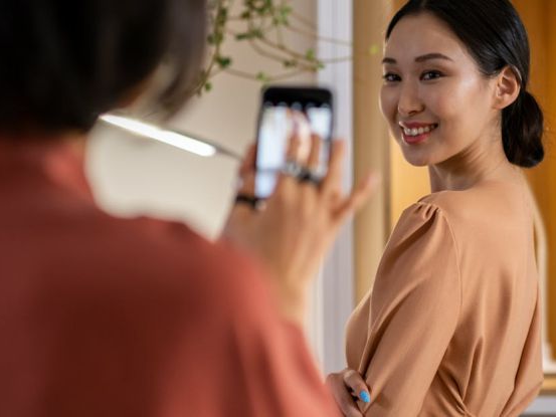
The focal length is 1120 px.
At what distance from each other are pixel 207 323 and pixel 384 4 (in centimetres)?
209

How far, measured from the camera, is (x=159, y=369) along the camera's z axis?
465 mm

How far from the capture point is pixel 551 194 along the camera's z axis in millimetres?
2958

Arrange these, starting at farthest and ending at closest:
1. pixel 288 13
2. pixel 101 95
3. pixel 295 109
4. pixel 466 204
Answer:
1. pixel 288 13
2. pixel 466 204
3. pixel 295 109
4. pixel 101 95

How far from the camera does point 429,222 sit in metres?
1.35

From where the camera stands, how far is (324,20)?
2458mm

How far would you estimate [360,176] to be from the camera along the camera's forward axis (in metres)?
2.48

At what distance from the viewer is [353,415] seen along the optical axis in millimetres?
1383

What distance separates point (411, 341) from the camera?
4.36 ft

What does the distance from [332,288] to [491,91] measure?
3.41 feet

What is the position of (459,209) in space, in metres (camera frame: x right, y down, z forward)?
(0.22, 0.00, 1.37)

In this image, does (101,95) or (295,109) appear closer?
(101,95)

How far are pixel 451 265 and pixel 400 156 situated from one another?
48.9 inches

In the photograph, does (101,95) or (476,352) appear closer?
(101,95)

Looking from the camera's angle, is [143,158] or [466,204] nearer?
[466,204]

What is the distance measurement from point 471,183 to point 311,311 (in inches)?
41.6

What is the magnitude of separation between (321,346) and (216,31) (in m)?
0.73

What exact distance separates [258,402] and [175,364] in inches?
1.8

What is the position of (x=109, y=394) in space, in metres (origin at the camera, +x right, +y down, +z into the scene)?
(-0.07, 0.08, 0.47)

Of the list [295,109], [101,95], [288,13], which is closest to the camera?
[101,95]

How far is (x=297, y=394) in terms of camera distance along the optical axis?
50 centimetres

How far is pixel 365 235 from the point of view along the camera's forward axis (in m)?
2.52

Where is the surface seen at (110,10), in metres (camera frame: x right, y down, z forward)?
(-0.07, -0.08, 0.48)
